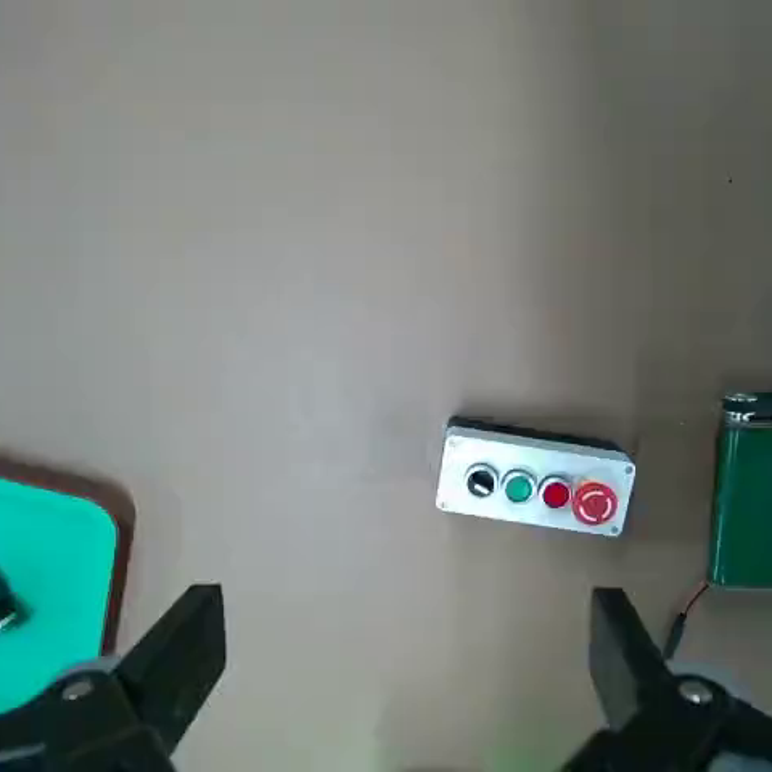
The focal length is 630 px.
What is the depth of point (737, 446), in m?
0.550
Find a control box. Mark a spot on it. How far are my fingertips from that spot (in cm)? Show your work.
Where the fingertips would meet: at (411, 597), depth ≈ 15.6 cm
Control box: at (500, 473), depth ≈ 55.1 cm
Ahead = object depth − fingertip depth = 55.1 − 15.6 = 39.5 cm
Right of the fingertips ≈ 5.8 cm
Down from the fingertips ≈ 1.9 cm
Total distance = √(ahead² + right² + down²) = √(39.5² + 5.8² + 1.9²) = 40.0 cm
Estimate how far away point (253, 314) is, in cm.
59.3
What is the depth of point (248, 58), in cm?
54.5
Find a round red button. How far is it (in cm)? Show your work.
Location: (594, 499)
Edge pixels: (573, 504), (616, 504)
Size in pixels = 616 − 573 = 43 px
True size ≈ 3.7 cm
Distance = focal length × true size ÷ size in pixels = 630 × 3.7 ÷ 43 = 54.2 cm
